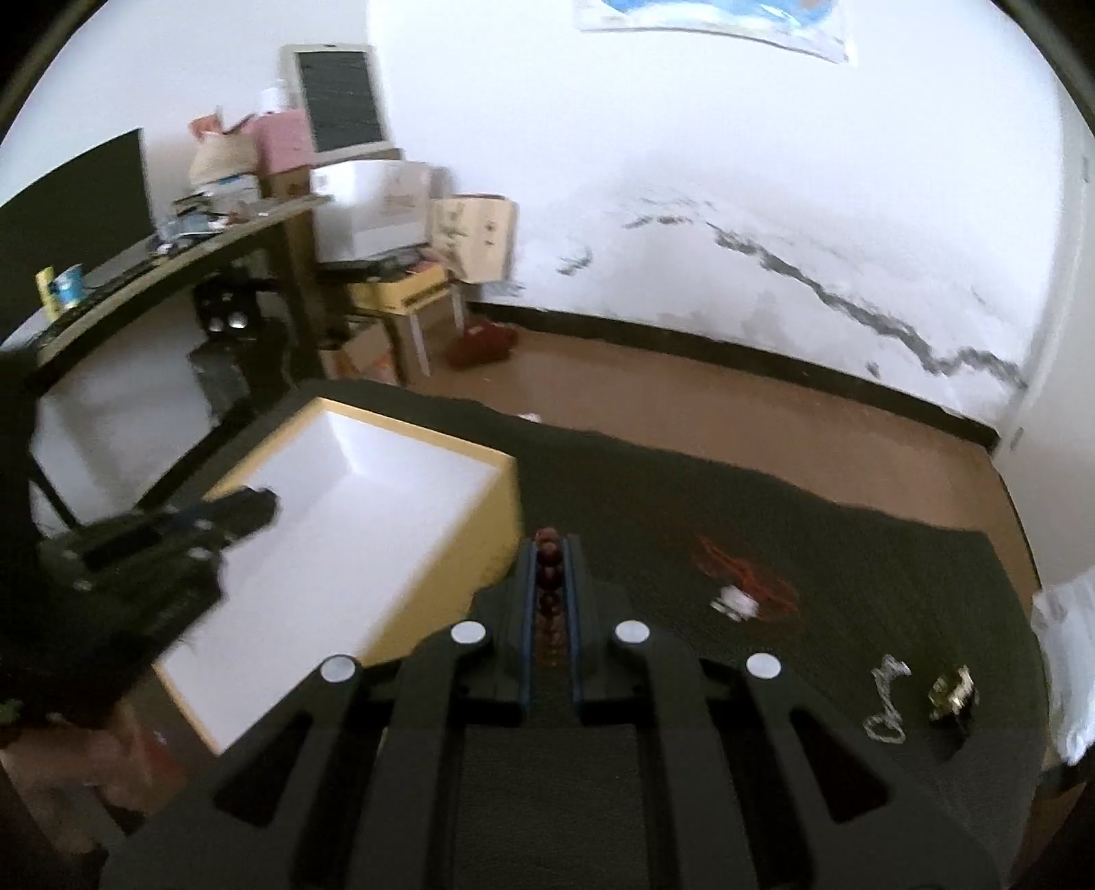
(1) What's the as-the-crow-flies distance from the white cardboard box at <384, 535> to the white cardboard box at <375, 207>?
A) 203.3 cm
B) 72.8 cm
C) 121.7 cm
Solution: C
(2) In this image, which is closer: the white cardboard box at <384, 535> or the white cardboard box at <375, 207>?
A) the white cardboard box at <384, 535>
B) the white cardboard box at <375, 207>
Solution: A
